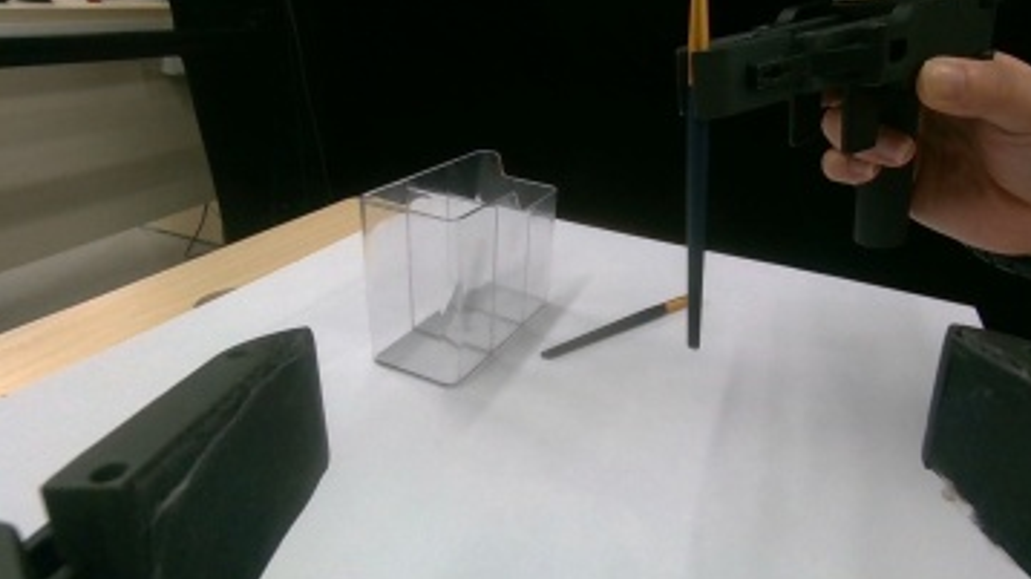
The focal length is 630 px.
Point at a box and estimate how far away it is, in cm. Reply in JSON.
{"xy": [456, 223], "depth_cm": 30.4}
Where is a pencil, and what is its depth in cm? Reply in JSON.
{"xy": [669, 306], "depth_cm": 44.8}
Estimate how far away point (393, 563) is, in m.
0.246
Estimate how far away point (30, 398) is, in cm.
31.4
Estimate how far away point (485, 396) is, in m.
0.347
